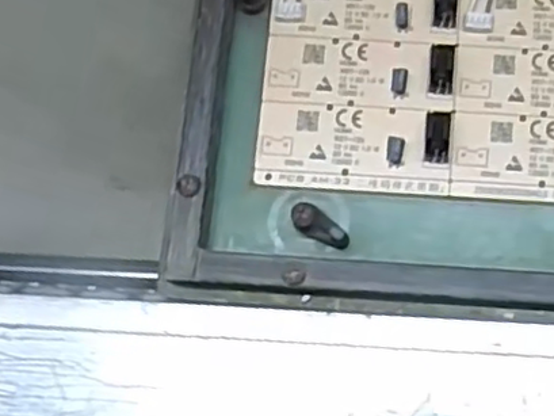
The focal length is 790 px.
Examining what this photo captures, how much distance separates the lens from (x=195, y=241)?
256mm

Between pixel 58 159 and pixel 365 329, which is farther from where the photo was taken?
pixel 58 159

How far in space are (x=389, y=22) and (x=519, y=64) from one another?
4.7cm

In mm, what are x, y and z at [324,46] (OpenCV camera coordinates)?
(17, -56, 273)

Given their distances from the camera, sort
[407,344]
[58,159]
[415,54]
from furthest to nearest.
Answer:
[58,159], [415,54], [407,344]

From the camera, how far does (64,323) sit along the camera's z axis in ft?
0.84

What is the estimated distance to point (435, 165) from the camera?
257 mm

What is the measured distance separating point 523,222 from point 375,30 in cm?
8.4

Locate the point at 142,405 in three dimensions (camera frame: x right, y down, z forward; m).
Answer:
(-0.039, 0.059, 0.246)

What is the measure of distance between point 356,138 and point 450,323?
6.9cm

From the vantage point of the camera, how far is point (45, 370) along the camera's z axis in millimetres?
252

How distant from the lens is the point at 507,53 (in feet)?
0.86

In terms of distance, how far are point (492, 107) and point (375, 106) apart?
0.04m

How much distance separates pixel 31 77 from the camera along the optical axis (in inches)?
17.16

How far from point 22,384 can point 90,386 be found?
2.0 centimetres

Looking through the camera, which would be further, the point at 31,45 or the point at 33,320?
the point at 31,45

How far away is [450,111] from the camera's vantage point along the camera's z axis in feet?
0.85

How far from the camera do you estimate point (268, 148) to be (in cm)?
26.9

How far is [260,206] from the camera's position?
0.870 ft

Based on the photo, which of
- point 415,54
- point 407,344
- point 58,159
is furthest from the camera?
point 58,159

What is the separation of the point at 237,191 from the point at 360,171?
4.2cm

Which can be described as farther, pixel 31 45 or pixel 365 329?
pixel 31 45

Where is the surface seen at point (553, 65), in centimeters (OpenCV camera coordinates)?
(9.4, -4.9, 25.9)
